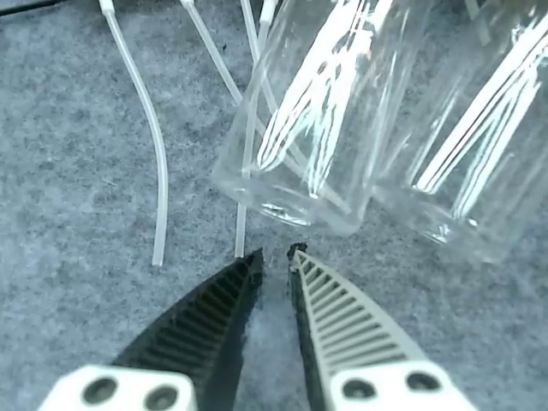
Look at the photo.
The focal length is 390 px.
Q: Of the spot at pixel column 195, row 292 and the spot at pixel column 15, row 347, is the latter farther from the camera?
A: yes
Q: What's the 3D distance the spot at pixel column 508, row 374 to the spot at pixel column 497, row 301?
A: approx. 2.4 centimetres
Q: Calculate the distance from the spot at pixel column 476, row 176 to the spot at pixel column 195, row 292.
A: approx. 9.8 centimetres
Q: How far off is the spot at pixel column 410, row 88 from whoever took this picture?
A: approx. 13.3 centimetres
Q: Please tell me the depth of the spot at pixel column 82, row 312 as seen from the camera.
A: approx. 14.1 centimetres
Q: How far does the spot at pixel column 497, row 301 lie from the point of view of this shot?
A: approx. 12.7 centimetres
